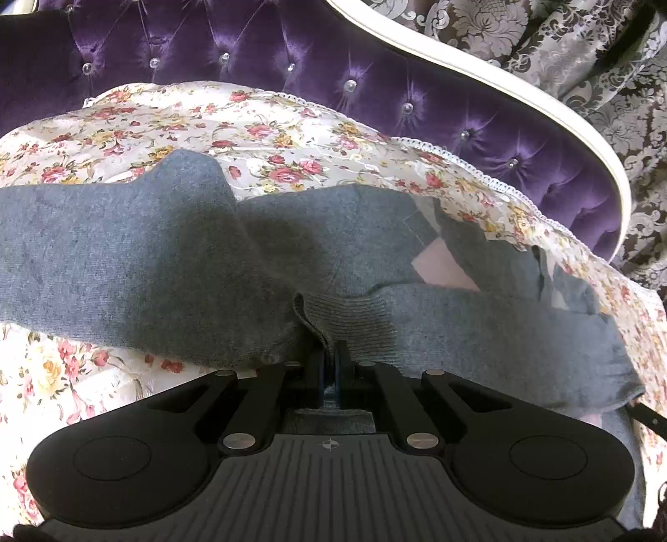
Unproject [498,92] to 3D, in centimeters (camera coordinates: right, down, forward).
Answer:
(25.6, -28.2, 35.4)

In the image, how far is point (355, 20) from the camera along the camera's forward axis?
329 mm

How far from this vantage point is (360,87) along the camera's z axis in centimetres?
38.0

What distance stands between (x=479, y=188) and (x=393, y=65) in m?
0.213

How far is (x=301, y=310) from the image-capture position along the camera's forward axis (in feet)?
0.501

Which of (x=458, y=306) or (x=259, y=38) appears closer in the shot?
(x=458, y=306)

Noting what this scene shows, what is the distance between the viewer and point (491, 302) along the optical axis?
0.217 m

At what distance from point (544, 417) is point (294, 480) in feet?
0.203

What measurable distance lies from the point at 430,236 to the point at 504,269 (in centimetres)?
8.7

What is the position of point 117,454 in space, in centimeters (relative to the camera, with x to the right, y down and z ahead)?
(-4.5, 3.8, 4.7)

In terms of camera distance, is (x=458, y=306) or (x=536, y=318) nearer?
(x=458, y=306)

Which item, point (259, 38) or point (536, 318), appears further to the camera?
point (259, 38)

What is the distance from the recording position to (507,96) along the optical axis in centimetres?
35.5

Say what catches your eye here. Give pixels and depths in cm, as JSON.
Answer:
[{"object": "purple tufted backrest", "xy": [375, 71], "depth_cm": 36.5}, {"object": "small grey knit sweater", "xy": [125, 267], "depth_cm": 13.9}, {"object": "floral cover", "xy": [271, 129], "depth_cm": 29.0}]

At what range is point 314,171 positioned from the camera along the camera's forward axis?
0.870 feet

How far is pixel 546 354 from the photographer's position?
20.4 cm

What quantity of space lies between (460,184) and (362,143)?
0.128 m

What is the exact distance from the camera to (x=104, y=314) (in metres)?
0.123
